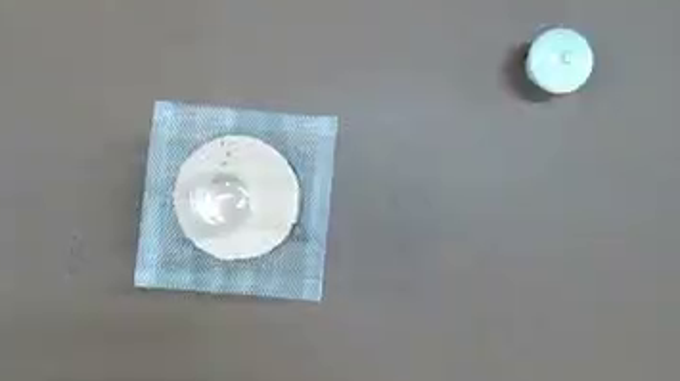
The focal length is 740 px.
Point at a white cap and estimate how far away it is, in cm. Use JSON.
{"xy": [560, 54], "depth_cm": 58.8}
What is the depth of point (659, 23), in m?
0.625
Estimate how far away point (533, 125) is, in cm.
62.5
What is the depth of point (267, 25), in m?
0.629
